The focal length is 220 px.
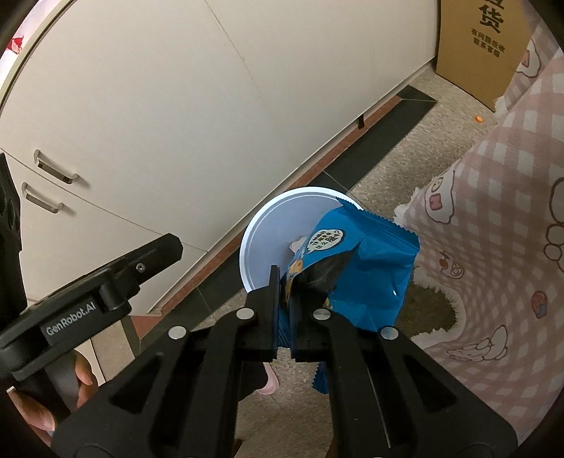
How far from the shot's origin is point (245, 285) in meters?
0.371

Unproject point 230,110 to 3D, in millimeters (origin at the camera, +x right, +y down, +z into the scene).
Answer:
(-99, -202, 366)

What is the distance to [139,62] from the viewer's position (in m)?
0.198

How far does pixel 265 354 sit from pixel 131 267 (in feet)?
0.252

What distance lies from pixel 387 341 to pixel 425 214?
0.604 feet

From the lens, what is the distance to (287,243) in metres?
0.532

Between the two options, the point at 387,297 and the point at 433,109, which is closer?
the point at 387,297

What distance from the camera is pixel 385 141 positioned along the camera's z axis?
2.151 ft

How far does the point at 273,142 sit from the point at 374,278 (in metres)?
0.462

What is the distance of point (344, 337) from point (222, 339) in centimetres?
4.1

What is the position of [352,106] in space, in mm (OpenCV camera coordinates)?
(210, -337, 574)

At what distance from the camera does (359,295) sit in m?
0.093

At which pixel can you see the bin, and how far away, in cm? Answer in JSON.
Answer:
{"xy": [271, 229], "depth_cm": 45.2}

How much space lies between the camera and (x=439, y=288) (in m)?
0.295

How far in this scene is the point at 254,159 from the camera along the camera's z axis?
50.0cm

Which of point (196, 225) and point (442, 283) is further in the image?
point (196, 225)

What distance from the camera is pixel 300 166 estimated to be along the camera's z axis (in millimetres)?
636

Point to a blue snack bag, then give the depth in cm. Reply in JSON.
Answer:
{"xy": [360, 268], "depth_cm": 9.2}

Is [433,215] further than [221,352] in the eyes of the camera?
Yes

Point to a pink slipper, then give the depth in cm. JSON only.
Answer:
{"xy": [270, 382], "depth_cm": 49.6}
